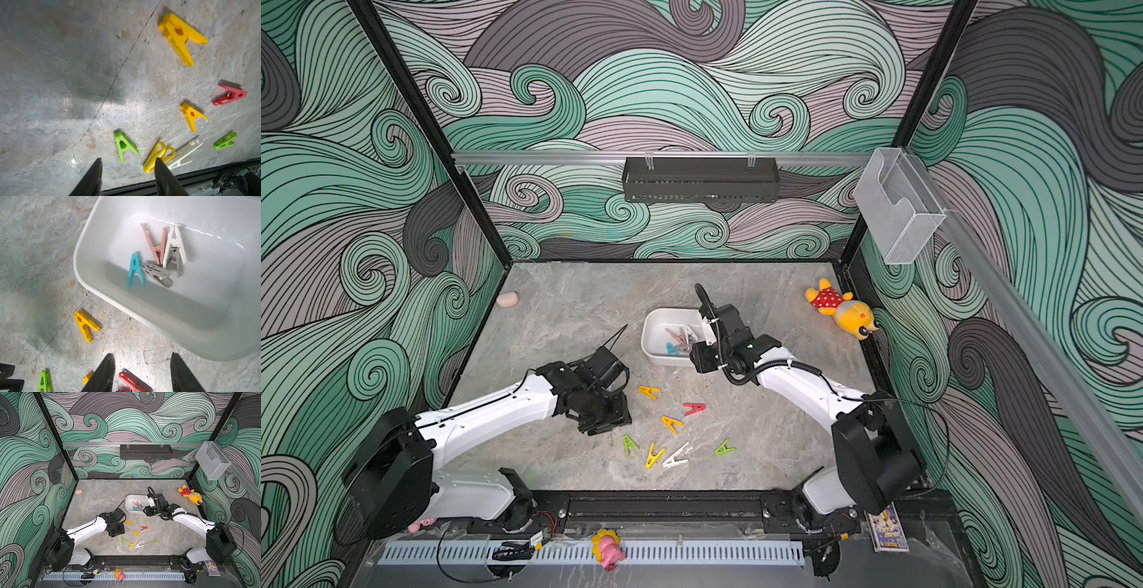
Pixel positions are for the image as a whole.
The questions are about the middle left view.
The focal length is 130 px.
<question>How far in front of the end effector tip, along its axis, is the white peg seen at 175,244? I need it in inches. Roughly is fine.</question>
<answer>Approx. 6 in.</answer>
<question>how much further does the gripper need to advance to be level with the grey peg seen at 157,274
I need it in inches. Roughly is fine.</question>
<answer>Approx. 5 in.</answer>
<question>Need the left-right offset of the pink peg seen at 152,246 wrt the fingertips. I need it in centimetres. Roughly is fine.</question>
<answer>Right: 2 cm.</answer>
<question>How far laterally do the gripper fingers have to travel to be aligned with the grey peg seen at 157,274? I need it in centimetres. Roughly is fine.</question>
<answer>Right: 3 cm.</answer>
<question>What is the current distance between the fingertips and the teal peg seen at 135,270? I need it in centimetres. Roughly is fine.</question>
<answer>Approx. 15 cm.</answer>
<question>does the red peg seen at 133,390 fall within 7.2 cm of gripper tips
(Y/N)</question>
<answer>N.</answer>
